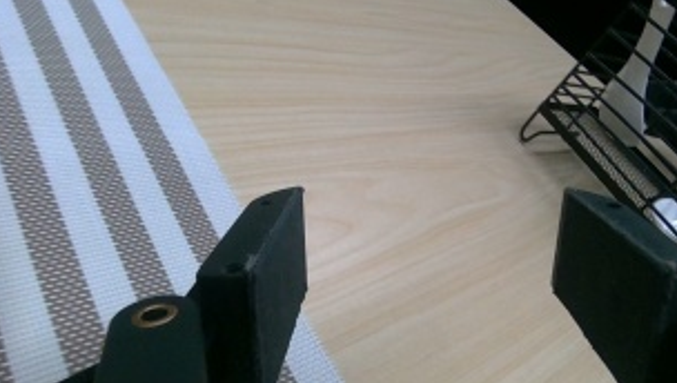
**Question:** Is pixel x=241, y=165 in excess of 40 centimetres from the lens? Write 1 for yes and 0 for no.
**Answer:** 0

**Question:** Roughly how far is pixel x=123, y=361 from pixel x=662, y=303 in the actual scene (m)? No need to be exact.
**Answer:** 0.07 metres

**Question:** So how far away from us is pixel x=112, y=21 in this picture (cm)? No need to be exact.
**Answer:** 25 centimetres

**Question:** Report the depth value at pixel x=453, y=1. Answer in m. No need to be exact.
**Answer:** 0.51 metres

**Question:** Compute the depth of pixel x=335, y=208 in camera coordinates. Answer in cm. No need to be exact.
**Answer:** 22 centimetres

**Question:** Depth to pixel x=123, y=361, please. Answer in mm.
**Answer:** 58 millimetres

